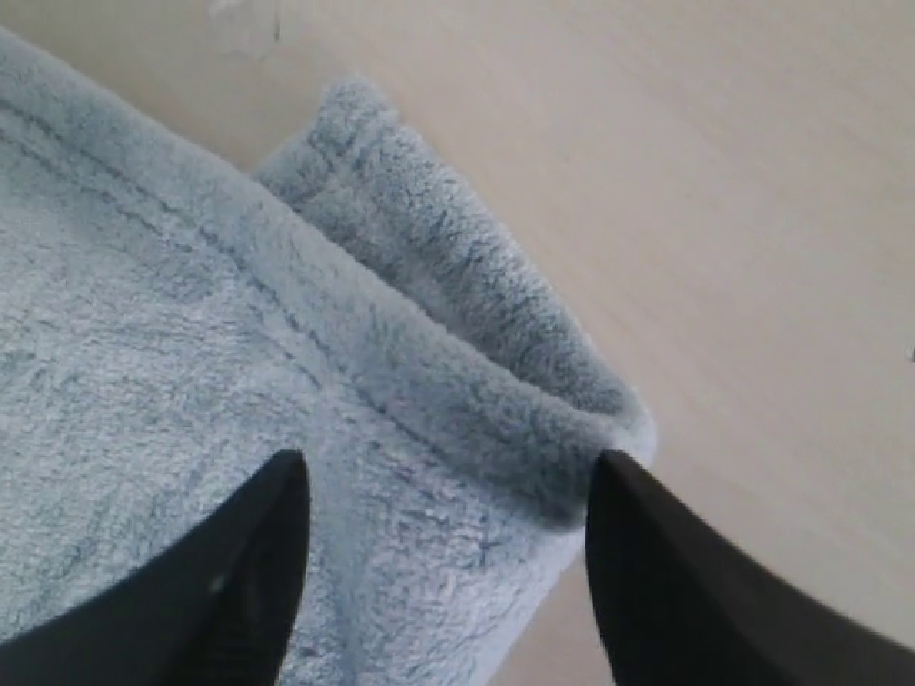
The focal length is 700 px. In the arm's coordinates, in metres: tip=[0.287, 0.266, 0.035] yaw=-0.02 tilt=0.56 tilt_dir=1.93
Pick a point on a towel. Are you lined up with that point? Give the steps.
Towel: pixel (335, 306)
Going straight down, the gripper lands at: (479, 487)
Offset right in the image ~ -0.035 m
Offset up in the image ~ 0.039 m
Image right, in the arm's axes = (cos(yaw), sin(yaw)) = (cos(-0.02), sin(-0.02)) = (1.000, -0.020)
Image up, in the arm's axes = (-sin(yaw), cos(yaw)) = (0.020, 1.000)
Move = offset right * image right + offset up * image up = -0.035 * (1.000, -0.020) + 0.039 * (0.020, 1.000) = (-0.034, 0.040) m
Goal = tip + move = (0.287, 0.266) + (-0.034, 0.040) = (0.253, 0.306) m
Distance to move = sqrt((-0.034)**2 + 0.040**2) = 0.052 m
Lined up (within 0.02 m)? 0.052 >= 0.02, so no
